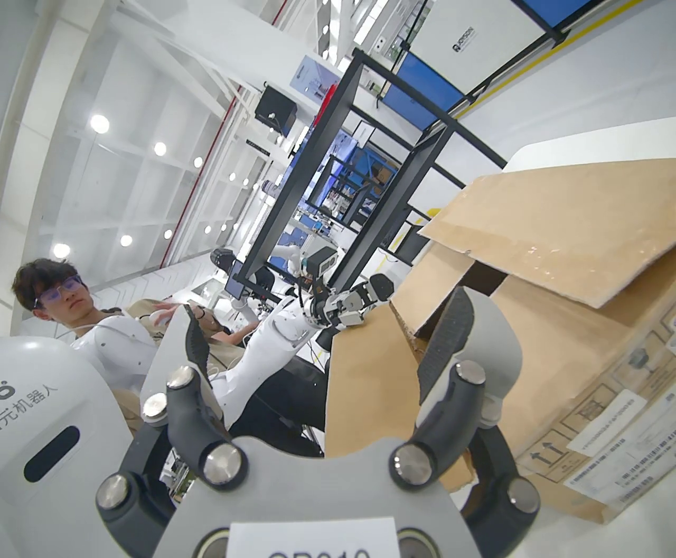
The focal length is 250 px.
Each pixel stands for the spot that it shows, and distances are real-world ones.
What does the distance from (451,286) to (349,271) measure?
617 mm

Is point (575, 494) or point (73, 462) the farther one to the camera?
point (73, 462)

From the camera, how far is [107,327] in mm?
451

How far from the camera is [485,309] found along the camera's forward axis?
0.08m

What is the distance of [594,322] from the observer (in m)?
0.14

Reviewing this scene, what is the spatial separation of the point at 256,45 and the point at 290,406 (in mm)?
3913

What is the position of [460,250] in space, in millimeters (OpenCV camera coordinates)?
(145, -26, 279)

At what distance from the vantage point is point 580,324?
146 millimetres

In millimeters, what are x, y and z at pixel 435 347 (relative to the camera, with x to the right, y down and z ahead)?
(38, 27, 92)

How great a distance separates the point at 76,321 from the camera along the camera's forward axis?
0.76 metres

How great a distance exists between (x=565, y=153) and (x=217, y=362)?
1046 millimetres

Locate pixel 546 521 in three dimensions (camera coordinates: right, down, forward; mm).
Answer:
(208, 234, 214)

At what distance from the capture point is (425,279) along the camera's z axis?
14.12 inches

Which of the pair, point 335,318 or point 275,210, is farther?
point 275,210

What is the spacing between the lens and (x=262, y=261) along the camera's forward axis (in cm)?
103.7

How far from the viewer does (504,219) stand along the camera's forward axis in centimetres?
25.4

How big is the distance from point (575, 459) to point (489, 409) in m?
0.15

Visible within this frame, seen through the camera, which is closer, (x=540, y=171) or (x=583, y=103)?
(x=540, y=171)

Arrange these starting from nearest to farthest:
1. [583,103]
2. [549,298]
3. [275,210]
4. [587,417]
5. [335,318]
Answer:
[587,417], [549,298], [335,318], [275,210], [583,103]

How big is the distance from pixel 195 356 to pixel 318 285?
0.42 meters

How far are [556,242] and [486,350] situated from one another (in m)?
0.17

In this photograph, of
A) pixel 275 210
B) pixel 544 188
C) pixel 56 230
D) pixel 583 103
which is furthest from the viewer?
pixel 56 230

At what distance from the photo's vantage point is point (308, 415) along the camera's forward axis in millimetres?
880
